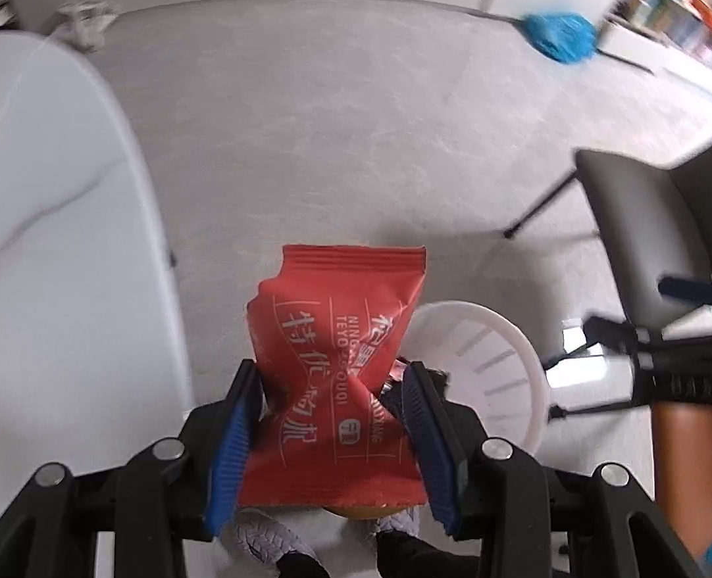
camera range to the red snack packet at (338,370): 0.1 metres.
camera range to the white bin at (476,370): 0.6 metres.
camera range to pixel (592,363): 1.1 metres.
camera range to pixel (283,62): 1.4 metres.
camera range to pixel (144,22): 1.4 metres.
